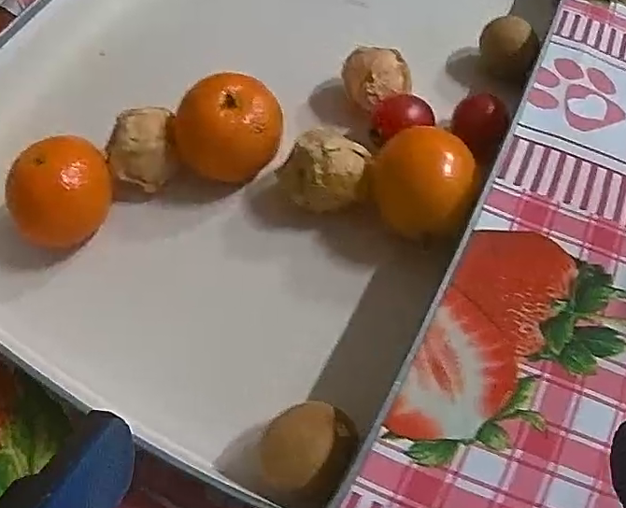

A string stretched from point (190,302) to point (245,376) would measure 0.03 meters.
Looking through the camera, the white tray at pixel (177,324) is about 0.18 meters away.
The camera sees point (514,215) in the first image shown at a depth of 0.20 meters.
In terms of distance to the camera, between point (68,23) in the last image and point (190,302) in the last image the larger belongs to point (68,23) in the last image.
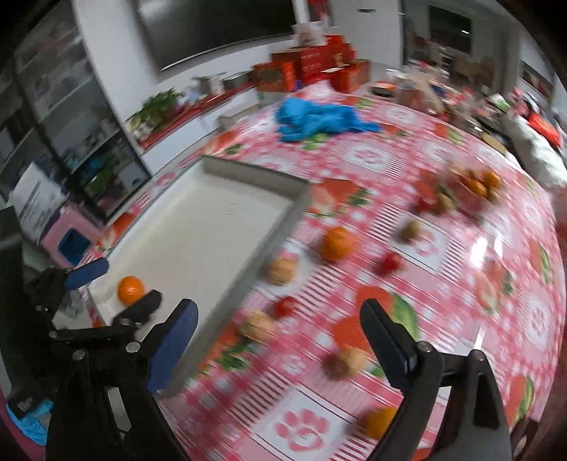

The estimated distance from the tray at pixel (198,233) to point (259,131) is 0.27 meters.
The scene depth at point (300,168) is 0.33 meters.
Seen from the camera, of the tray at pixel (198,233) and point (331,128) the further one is point (331,128).
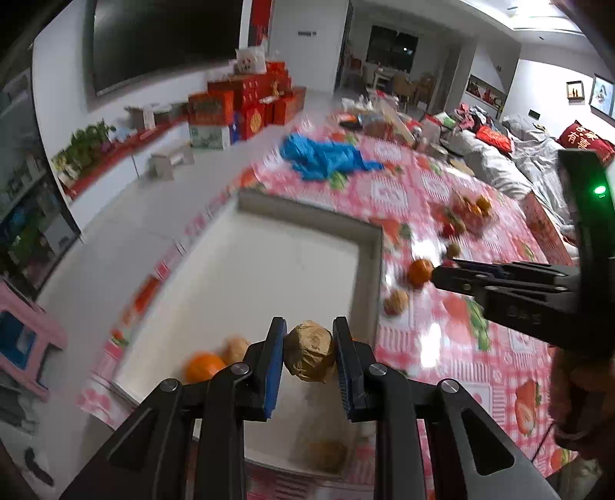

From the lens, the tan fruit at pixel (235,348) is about 0.18 meters away.
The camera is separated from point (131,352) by 0.16 meters.
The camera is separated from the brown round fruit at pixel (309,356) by 0.10 meters.
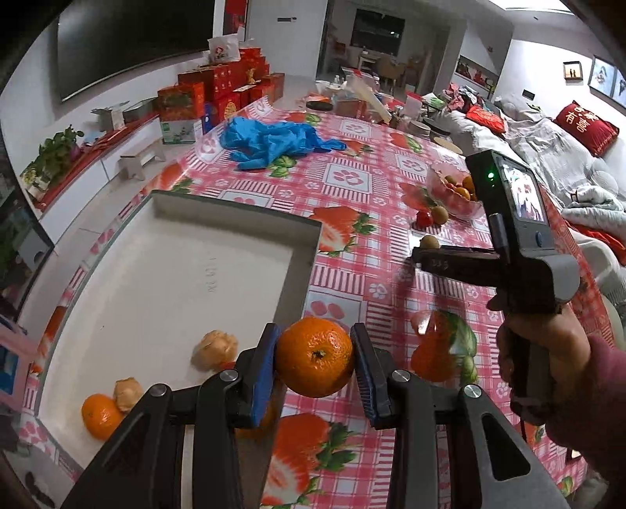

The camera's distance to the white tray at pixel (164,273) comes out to 0.21 meters.
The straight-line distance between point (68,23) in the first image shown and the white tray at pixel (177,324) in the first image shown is 0.16 meters.
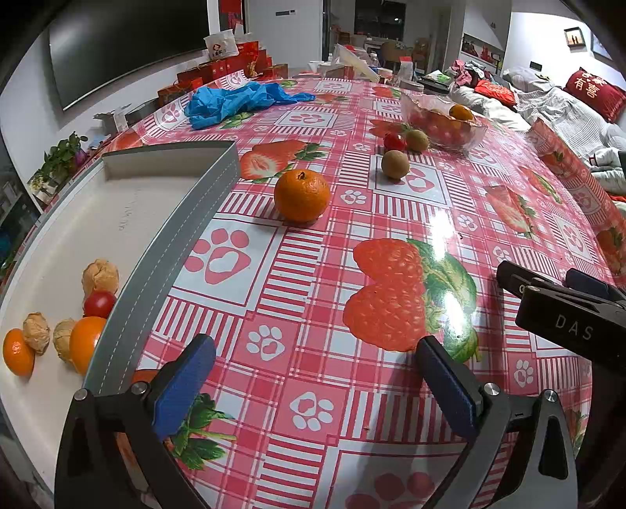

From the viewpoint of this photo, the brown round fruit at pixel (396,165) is 0.18 meters away.
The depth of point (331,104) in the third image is 3.01 meters.
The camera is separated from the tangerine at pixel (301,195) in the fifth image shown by 0.14 meters.
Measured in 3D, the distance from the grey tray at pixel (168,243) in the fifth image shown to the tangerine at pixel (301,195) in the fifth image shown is 0.08 meters.
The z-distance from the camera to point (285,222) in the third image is 0.33 meters.
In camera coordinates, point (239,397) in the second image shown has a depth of 0.16 meters.
